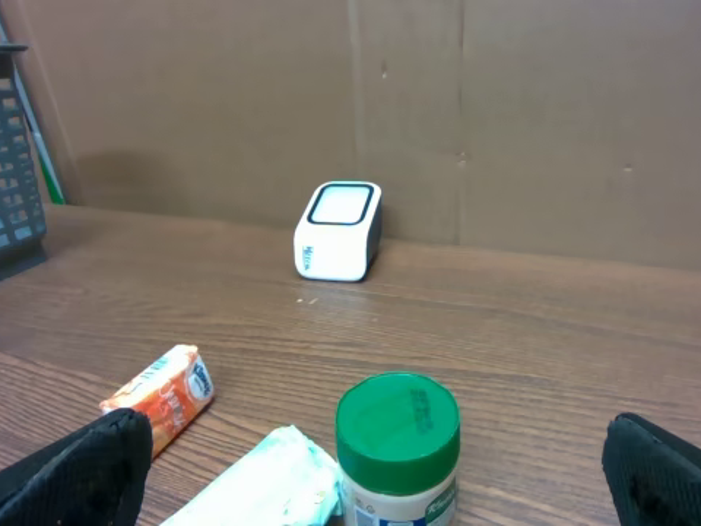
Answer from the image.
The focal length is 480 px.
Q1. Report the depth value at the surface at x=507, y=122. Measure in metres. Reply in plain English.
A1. That's 0.555 m.

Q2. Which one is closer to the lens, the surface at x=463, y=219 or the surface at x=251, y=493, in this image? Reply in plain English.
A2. Looks like the surface at x=251, y=493.

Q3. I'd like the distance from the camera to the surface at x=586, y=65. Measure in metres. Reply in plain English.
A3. I'd say 0.496 m.

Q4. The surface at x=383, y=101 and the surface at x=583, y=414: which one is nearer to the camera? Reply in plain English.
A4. It looks like the surface at x=583, y=414 is nearer.

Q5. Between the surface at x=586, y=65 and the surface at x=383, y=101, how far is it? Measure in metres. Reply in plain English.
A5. Looks like 0.243 m.

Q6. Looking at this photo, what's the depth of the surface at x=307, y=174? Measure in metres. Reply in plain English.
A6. The camera is 0.711 m from the surface at x=307, y=174.

